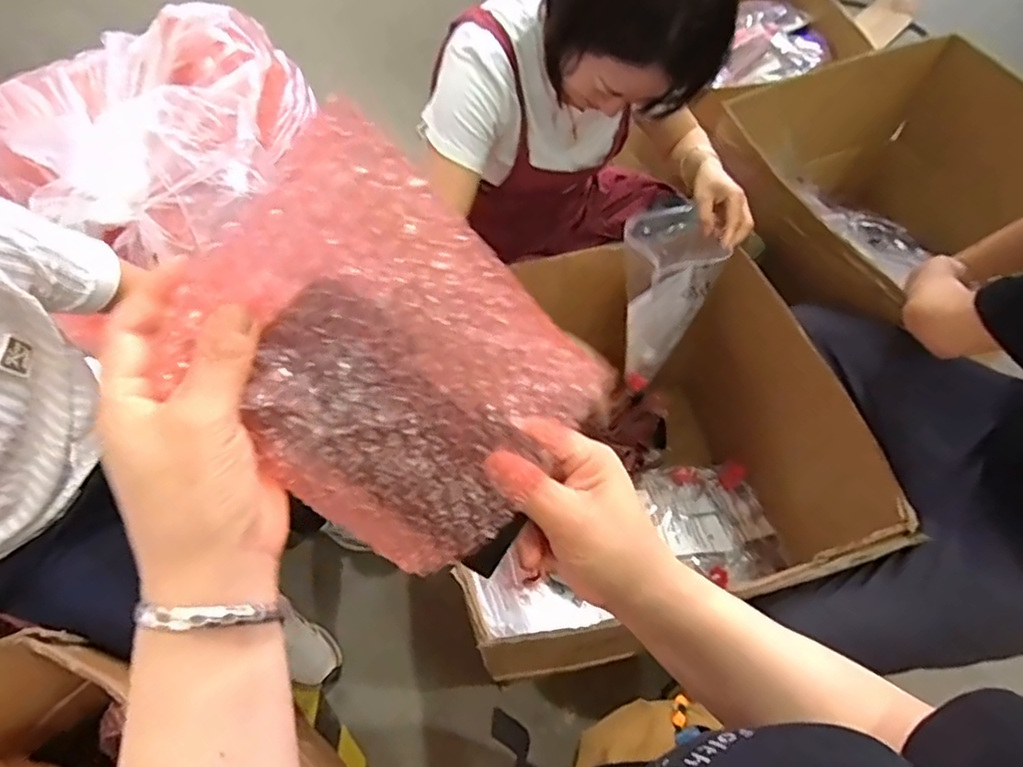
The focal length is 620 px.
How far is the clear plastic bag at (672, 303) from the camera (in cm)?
103.8
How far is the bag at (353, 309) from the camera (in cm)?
28.0
